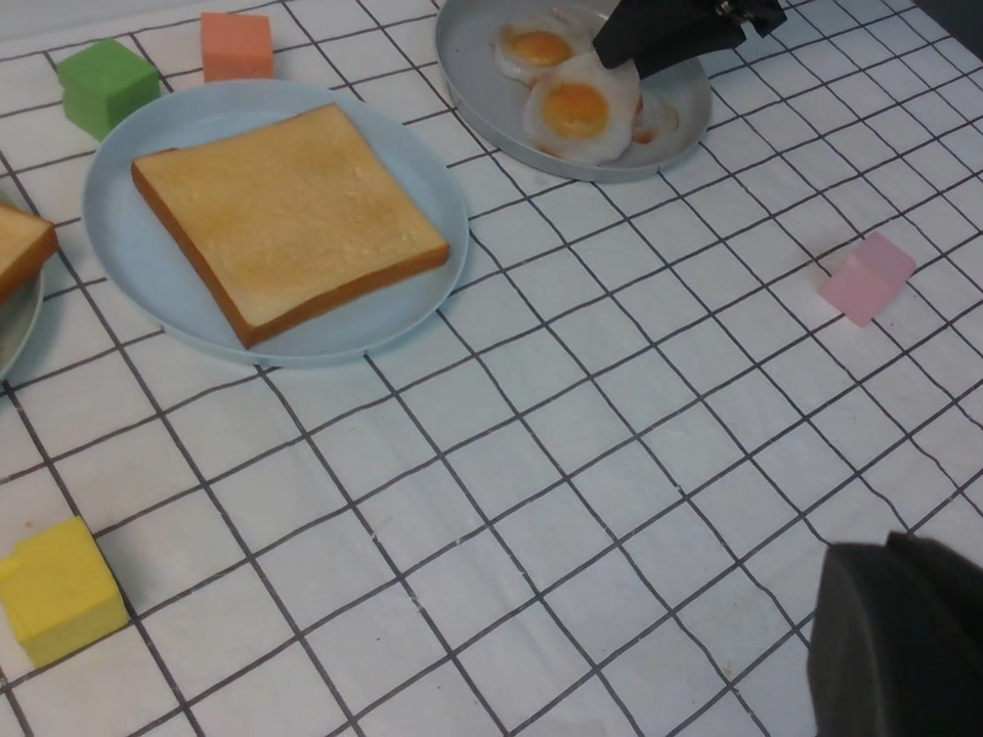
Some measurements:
From the image, the width of the pink cube located at (x=866, y=283) is estimated at 1.5 inches.
Between the grey plate located at (x=488, y=95) and the bare pale blue plate located at (x=215, y=111), the one that comes first in depth is the bare pale blue plate.
The true length of the pink cube located at (x=866, y=283), not its pixel size, is 2.1 inches.
